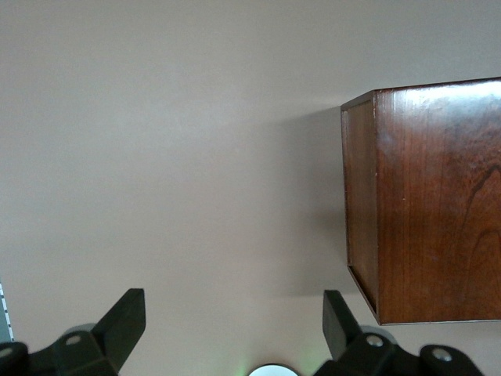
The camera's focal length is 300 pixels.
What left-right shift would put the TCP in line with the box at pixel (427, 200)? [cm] right: 25.1 cm
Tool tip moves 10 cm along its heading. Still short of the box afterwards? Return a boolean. true
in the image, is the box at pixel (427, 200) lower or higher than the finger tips higher
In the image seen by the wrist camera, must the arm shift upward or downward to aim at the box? up
